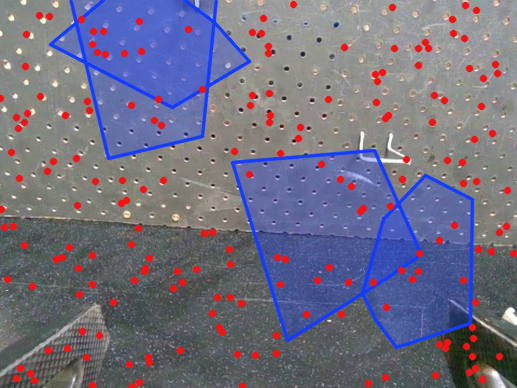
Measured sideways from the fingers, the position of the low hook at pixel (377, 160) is 0.093 m right.
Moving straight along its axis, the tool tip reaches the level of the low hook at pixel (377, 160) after 0.254 m.
